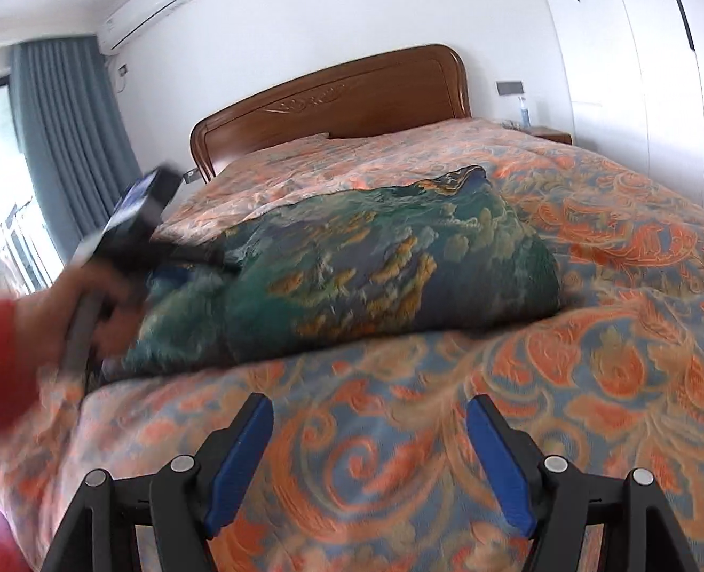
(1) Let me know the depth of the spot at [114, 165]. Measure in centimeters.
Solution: About 190.0 cm
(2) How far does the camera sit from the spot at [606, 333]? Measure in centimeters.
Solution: About 17.2 cm
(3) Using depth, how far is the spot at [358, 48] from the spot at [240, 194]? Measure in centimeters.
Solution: About 120.1 cm
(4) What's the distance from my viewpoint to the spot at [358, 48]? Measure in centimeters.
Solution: About 165.2 cm
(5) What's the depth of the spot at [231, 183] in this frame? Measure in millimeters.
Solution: About 1551 mm
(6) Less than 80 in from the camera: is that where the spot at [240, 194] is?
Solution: Yes
